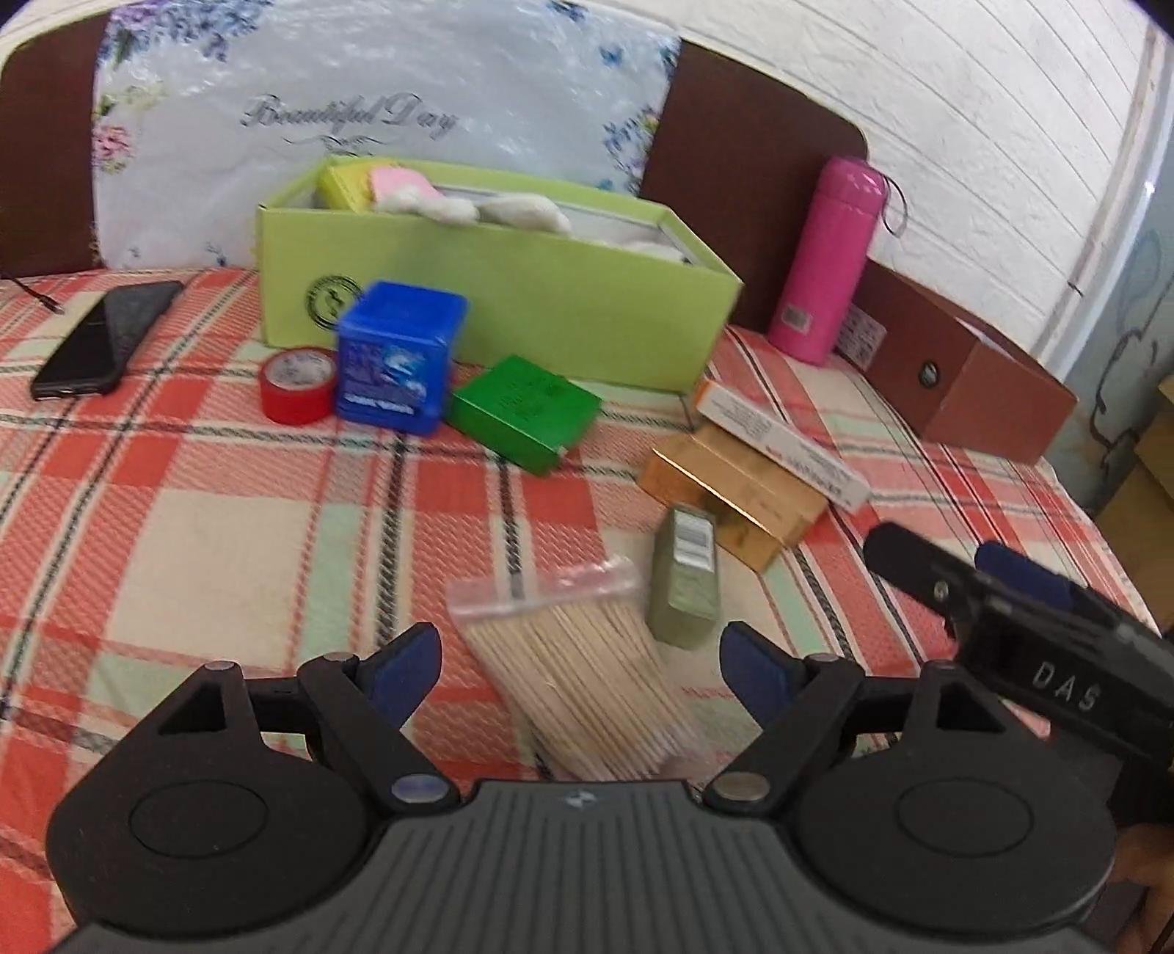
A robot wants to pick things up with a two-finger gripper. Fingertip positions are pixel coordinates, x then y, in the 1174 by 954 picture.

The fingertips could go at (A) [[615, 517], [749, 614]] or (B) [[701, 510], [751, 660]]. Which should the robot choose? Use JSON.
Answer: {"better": "A", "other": "slips"}

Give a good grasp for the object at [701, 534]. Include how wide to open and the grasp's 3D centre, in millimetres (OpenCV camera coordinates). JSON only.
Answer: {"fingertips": [[630, 564], [726, 589]], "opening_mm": 46, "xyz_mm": [43, 35, 231]}

